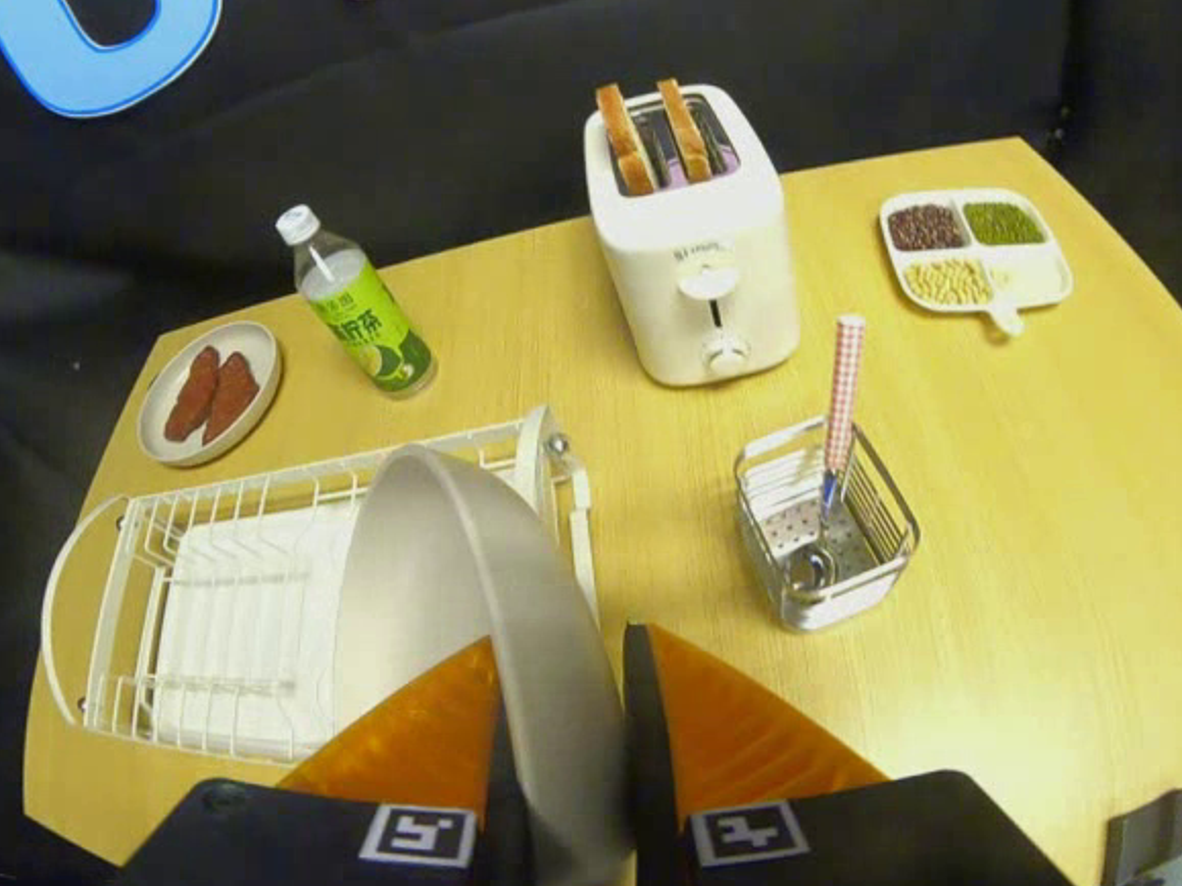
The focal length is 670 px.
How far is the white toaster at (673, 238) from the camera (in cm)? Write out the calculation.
Real size ≈ 11.2 cm
Edge pixels: (603, 253), (784, 216)
Apparent size = sqrt((784 - 603)^2 + (253 - 216)^2) = 185 px
Depth = focal length * real size / apparent size = 670 * 11.2 / 185 = 40.6 cm
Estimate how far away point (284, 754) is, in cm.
35.1
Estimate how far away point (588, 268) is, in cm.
63.1
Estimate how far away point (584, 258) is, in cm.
64.3
